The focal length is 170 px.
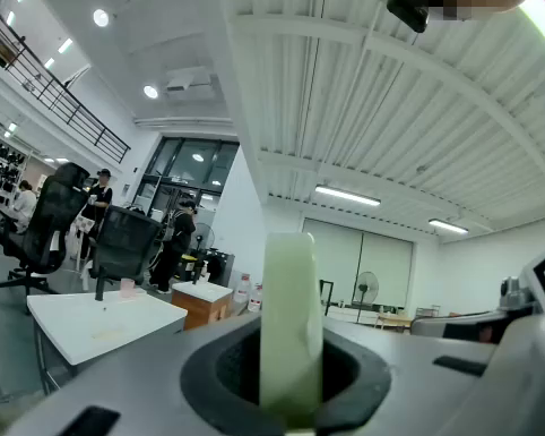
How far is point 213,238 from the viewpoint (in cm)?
432.7

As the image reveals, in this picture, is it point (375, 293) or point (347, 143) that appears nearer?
point (347, 143)

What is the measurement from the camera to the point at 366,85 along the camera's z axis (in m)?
1.276

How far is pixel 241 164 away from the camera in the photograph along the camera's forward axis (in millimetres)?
4957

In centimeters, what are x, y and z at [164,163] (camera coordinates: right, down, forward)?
(-398.3, -203.8, 563.5)

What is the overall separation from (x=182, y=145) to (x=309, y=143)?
556.7 cm

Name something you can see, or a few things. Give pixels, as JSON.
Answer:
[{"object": "soap dish", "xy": [291, 322]}]

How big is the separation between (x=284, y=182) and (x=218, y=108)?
12.592ft

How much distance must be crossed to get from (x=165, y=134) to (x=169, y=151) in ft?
2.465

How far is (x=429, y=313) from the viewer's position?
3.310 metres

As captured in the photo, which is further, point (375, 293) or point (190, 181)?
point (190, 181)

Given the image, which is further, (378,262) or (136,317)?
(378,262)

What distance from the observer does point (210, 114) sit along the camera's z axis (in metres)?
5.083

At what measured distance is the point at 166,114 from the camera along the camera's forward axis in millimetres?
5272

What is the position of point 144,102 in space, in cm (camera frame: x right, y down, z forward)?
(-482.4, -438.9, 491.6)

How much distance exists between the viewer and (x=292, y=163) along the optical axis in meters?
2.672

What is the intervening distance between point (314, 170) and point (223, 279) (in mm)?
2815

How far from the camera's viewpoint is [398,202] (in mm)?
3130
